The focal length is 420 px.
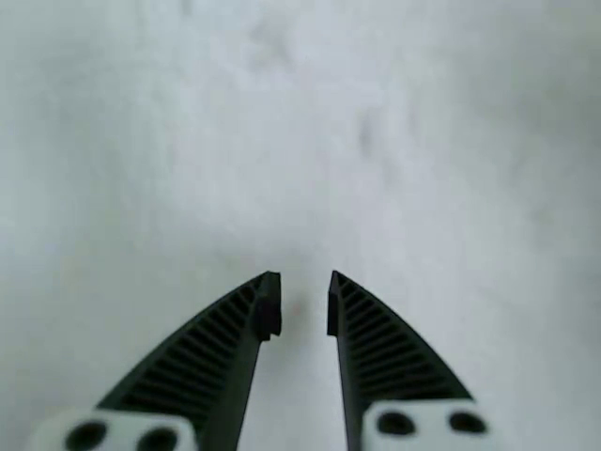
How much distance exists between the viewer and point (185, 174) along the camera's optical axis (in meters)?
0.15

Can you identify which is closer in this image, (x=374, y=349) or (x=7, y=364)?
(x=374, y=349)

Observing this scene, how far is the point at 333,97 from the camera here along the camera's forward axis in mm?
148

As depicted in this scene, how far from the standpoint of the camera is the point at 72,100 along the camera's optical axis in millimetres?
161

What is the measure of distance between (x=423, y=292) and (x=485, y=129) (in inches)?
2.28

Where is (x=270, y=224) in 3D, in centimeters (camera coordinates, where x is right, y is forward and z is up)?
(-1.1, 15.0, 0.0)

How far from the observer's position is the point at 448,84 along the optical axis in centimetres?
14.3

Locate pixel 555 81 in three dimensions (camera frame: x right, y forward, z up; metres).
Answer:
(0.083, 0.138, 0.047)

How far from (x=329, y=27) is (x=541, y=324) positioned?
12.2cm

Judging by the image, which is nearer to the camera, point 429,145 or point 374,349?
point 374,349

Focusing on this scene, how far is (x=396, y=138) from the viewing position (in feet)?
0.47

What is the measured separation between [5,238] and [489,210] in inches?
6.91

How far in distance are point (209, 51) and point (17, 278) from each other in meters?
0.11

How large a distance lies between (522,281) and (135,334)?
134mm

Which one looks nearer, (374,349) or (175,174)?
(374,349)

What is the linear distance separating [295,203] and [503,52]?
0.09 metres

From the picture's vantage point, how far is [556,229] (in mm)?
137

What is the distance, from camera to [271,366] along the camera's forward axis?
0.15 m

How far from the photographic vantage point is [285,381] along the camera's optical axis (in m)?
0.14

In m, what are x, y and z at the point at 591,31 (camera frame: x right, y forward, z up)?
(0.093, 0.134, 0.062)

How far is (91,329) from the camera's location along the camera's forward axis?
155mm
